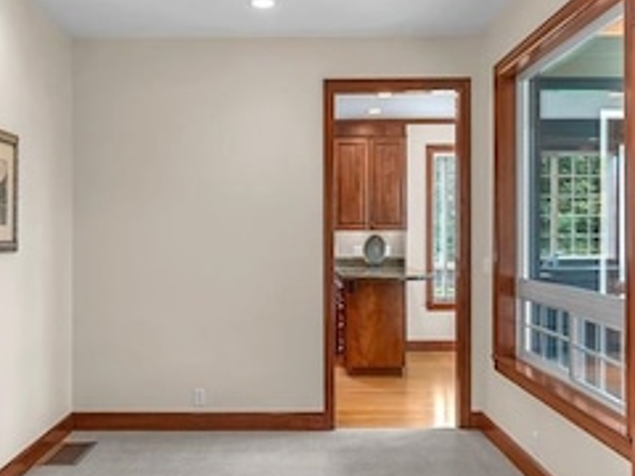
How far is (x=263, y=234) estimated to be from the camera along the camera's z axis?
5.35 meters

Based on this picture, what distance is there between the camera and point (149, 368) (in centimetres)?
527

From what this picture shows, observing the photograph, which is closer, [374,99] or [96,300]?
[96,300]

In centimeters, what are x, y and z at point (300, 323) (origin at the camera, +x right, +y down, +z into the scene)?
(-12, 58, 535)

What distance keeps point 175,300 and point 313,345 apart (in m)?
0.98

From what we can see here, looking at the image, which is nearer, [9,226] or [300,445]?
[9,226]

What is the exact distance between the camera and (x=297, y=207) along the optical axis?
535 cm

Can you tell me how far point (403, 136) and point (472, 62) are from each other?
3.55 m

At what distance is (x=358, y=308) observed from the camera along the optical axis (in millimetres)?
7282

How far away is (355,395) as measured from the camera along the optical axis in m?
6.48

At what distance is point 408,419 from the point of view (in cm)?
564

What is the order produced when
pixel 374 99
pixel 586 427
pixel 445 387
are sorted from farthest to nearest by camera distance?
pixel 374 99
pixel 445 387
pixel 586 427

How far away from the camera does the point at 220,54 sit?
5.31m

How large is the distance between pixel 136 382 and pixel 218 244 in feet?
3.52

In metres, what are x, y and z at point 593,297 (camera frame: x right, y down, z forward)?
(1.27, 0.27, 3.70)

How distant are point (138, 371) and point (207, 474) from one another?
124 centimetres

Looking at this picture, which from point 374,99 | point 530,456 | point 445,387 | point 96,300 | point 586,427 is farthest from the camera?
point 374,99

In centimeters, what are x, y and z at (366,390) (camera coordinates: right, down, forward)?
(40, 128, 670)

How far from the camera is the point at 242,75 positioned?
5316mm

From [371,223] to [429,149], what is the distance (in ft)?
3.48

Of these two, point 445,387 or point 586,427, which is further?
point 445,387

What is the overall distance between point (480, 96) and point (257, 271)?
1.88 m

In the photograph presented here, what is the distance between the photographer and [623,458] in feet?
10.1
